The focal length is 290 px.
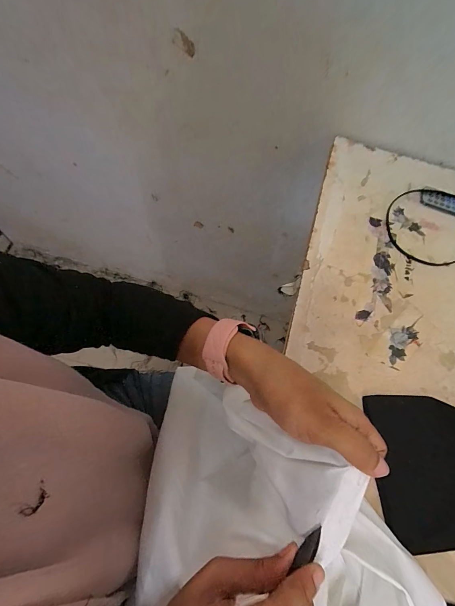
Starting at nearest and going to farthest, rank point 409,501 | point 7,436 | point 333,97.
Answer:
point 7,436
point 409,501
point 333,97

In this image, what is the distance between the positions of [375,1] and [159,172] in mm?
508

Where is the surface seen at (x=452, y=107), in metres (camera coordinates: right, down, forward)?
(0.332, -0.284, 0.433)

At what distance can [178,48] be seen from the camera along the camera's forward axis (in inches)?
18.21

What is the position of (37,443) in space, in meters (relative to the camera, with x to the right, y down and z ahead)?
(-0.117, 0.089, 0.184)

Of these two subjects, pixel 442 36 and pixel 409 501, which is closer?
pixel 409 501

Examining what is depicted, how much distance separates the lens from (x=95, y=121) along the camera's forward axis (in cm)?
63.8

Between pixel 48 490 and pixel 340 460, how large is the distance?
7.65 inches

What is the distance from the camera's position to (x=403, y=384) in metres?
0.332

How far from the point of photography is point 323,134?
53.0cm

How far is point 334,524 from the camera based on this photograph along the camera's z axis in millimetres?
187

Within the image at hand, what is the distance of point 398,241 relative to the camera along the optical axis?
427 mm

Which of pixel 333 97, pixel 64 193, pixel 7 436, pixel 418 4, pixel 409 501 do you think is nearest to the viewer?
pixel 7 436

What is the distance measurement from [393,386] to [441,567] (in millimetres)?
175

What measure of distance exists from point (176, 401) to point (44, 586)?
0.228 m

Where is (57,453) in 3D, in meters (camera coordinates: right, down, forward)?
(-0.111, 0.101, 0.195)

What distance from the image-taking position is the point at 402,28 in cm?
37.5

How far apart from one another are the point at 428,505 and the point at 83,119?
2.768ft

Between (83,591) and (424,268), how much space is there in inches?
19.83

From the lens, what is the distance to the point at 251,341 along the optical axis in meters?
0.241

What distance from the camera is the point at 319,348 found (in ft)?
1.163

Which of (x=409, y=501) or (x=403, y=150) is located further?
(x=403, y=150)

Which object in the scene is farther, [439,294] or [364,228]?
[364,228]
